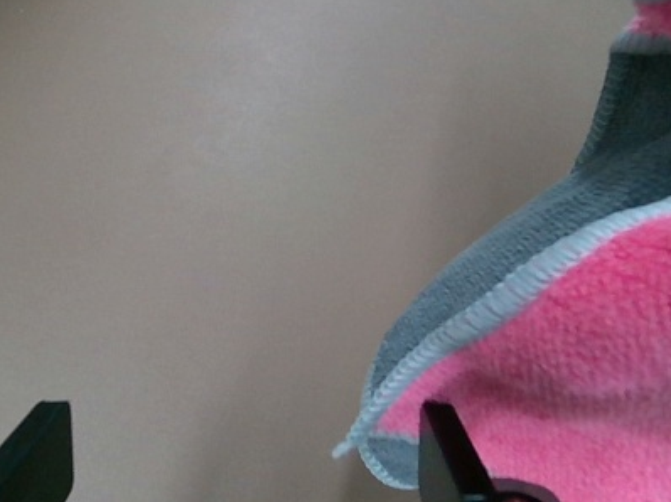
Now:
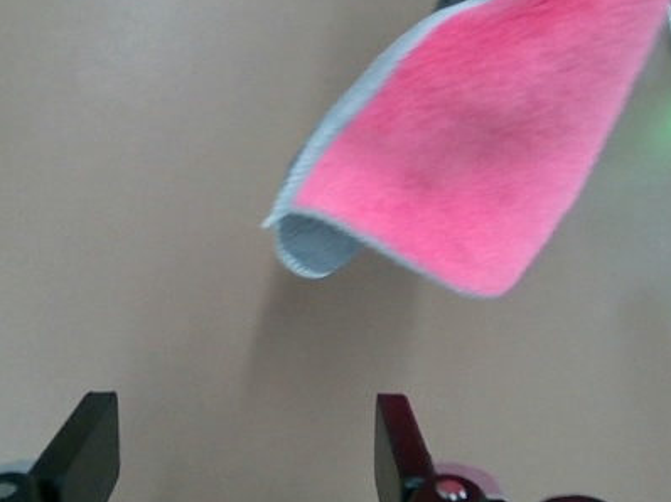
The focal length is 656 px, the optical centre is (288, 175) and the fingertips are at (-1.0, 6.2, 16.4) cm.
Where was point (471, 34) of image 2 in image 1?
out of view
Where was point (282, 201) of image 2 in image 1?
[363, 426]
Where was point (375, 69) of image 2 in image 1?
[510, 284]
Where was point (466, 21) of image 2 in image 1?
[664, 238]
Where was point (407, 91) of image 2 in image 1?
[558, 329]
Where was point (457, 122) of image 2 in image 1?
[637, 383]
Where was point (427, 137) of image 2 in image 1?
[584, 391]
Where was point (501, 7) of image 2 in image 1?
out of view
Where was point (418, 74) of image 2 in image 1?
[579, 308]
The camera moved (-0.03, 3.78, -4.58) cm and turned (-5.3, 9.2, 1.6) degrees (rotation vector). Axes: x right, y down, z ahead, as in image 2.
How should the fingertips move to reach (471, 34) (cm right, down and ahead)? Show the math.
In image 1: out of view, so can't triangulate
Depth ≈ 16.7 cm
Right of the camera = (x − centre x) × depth / focal length = (471 − 288) × 16.7 / 656 = 4.7 cm
Down from the camera = (y − centre y) × depth / focal length = (34 − 175) × 16.7 / 656 = -3.6 cm
Offset = (right, down, depth) − fingertips = (4.7, -3.6, 16.7) − (-1.0, 6.2, 16.4) = (5.7, -9.8, 0.3) cm
Between the fingers? no
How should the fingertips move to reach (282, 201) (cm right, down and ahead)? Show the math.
In image 1: (363, 426)
Lens distortion: small
Corrected for the turn = (363, 426) rotated by (5.3, -9.2, -1.6) degrees = (262, 357)
Disparity in y = 357 − 201 = 156 px
Pixels from centre = 357 − 175 = 182 px
Depth = (focal length × move down − pixels from centre × move ahead) / disparity = (656 × 3.78 − 182 × (-4.58)) / 156 = (2479.68 − (-833.56)) / 156 = 3313.24 / 156 = 21.2 cm
Right of the camera = (x − centre x) × depth / focal length = (282 − 288) × 21.2 / 656 = -0.2 cm
Down from the camera = (y − centre y) × depth / focal length = (201 − 175) × 21.2 / 656 = 0.8 cm
Offset = (right, down, depth) − fingertips = (-0.2, 0.8, 21.2) − (-1.0, 6.2, 16.4) = (0.8, -5.4, 4.8) cm
Between the fingers? no
